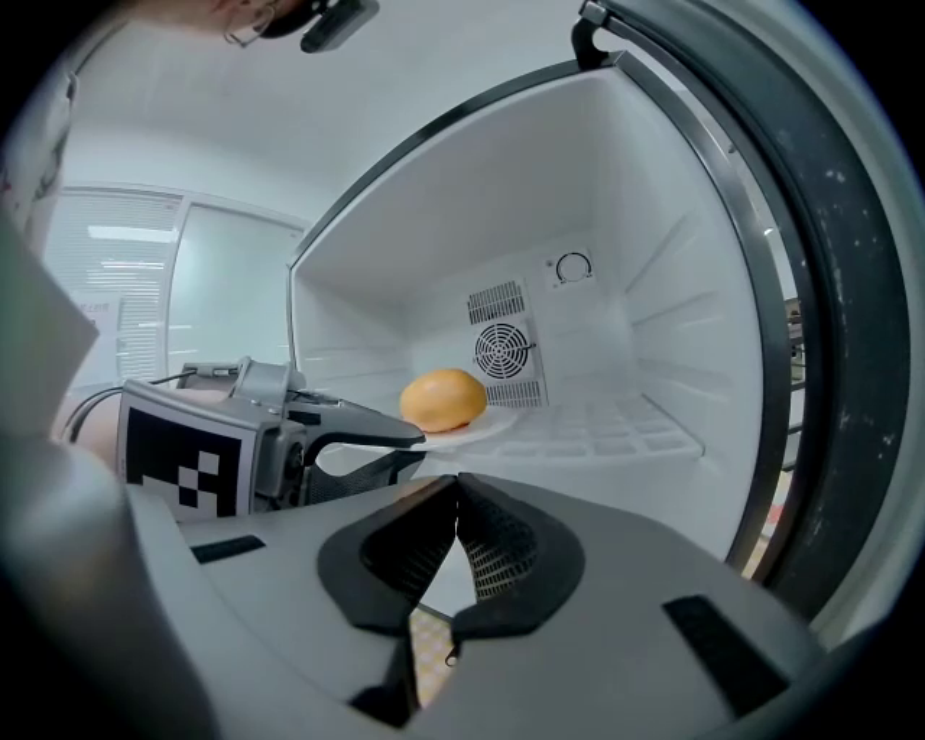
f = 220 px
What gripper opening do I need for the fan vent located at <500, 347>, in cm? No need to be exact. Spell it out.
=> eight centimetres
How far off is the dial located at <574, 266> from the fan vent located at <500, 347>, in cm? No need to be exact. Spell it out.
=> fifteen centimetres
